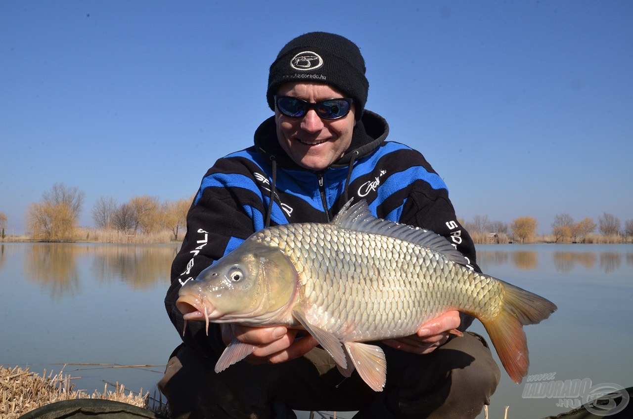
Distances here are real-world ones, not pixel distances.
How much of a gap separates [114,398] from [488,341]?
9.26 feet

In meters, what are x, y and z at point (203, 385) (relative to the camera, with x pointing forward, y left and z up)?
(1.72, 0.42, -0.65)

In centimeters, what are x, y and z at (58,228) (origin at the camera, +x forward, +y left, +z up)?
(2027, 1123, -81)

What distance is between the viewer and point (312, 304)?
1336mm

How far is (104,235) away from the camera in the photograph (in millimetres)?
19859

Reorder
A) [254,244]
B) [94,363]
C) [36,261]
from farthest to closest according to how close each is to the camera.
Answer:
1. [36,261]
2. [94,363]
3. [254,244]

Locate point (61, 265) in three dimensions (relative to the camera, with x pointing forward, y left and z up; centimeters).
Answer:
(864, 473, -104)

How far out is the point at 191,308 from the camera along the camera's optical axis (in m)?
1.26

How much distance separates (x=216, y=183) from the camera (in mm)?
2053

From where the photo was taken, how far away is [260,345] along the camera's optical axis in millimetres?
1354

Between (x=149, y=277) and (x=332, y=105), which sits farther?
(x=149, y=277)

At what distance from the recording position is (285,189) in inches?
84.7

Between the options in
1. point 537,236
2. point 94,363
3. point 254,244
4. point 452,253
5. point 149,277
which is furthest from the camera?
point 537,236

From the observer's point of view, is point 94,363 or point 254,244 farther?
point 94,363

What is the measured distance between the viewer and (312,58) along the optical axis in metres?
2.07

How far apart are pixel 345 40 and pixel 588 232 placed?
24930 mm

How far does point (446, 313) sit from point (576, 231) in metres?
24.7

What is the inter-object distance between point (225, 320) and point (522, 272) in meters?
7.33

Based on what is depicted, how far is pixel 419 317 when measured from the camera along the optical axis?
1.47 metres

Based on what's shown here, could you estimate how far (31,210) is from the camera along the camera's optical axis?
19797 mm

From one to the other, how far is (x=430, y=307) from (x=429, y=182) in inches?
28.4

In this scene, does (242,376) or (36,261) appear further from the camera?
(36,261)

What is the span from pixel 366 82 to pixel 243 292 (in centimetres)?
142
